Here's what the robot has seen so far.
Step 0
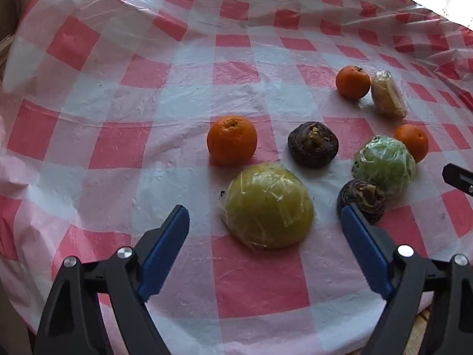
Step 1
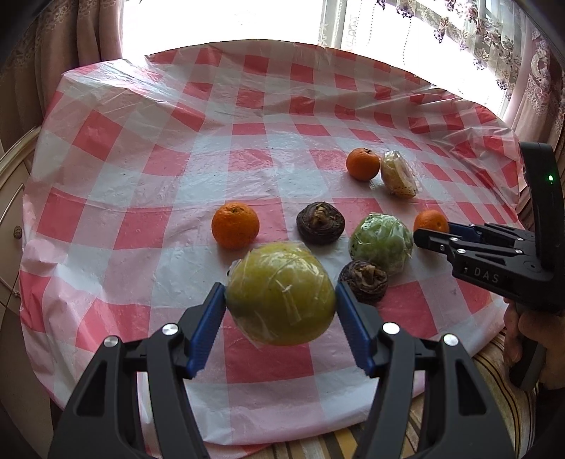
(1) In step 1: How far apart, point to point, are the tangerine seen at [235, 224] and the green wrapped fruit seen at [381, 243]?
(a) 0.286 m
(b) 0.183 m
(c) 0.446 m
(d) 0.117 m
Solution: d
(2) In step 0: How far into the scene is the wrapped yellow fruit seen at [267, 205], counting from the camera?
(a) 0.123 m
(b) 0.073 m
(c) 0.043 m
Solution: a
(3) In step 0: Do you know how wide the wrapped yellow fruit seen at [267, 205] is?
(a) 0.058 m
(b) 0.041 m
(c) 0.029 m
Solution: a
